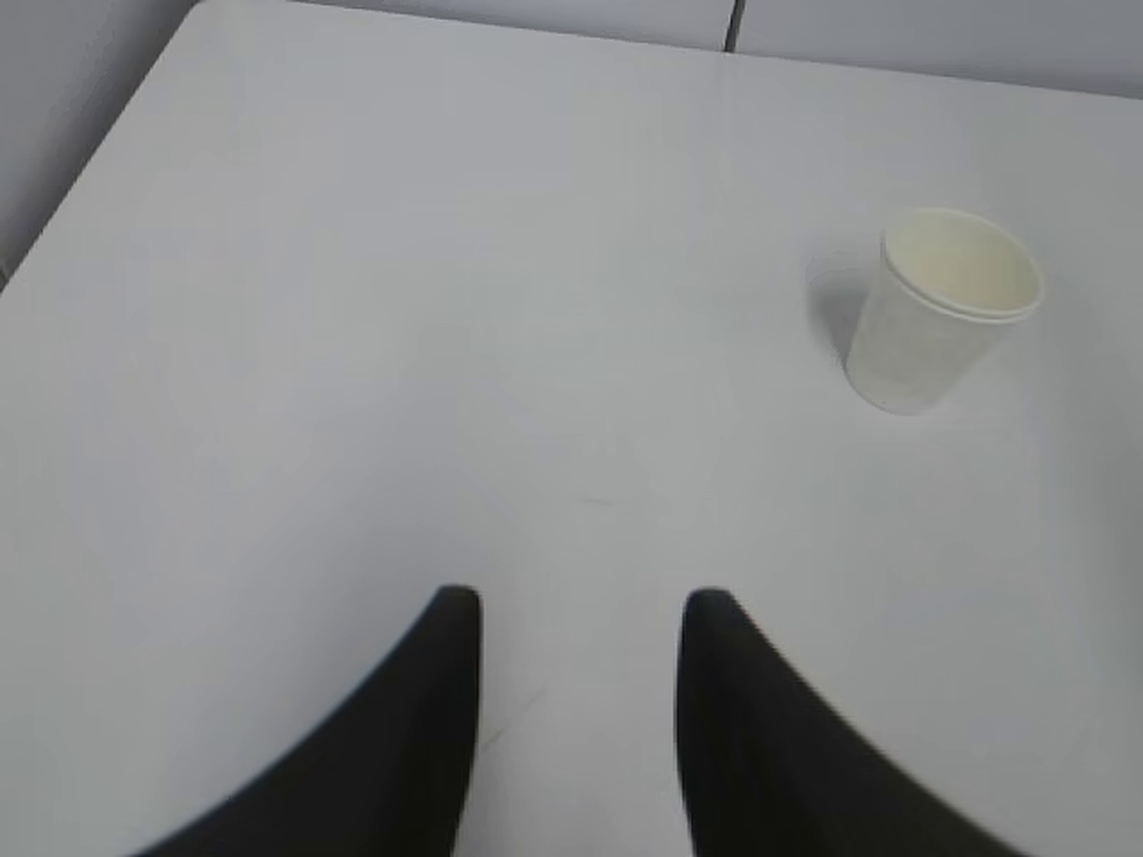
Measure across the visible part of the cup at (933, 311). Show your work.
Actual size ~ 6.2 cm
Endpoints: (882, 257), (977, 358)
Size in pixels = sqrt((977 - 882)**2 + (358 - 257)**2) = 139 px
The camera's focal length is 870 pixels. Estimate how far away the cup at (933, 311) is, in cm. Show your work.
Distance from the camera = focal length * actual size / size in pixels = 870 * 6.2 / 139 = 38.8 cm
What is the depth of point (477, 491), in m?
0.385
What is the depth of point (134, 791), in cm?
29.7
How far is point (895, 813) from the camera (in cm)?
6.8
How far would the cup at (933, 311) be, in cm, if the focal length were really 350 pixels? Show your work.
Distance from the camera = focal length * actual size / size in pixels = 350 * 6.2 / 139 = 15.6 cm
